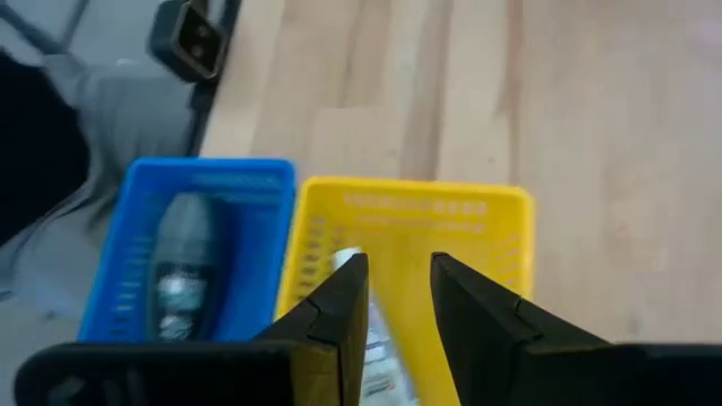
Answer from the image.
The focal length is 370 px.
Operator: Compared with the jaws, is the yellow basket @ (404, 219) on the left or the right?
Robot: That's right.
Operator: How far past the fingertips, in the pointing direction, is the yellow basket @ (404, 219)?
Robot: 94 mm along the approach axis.
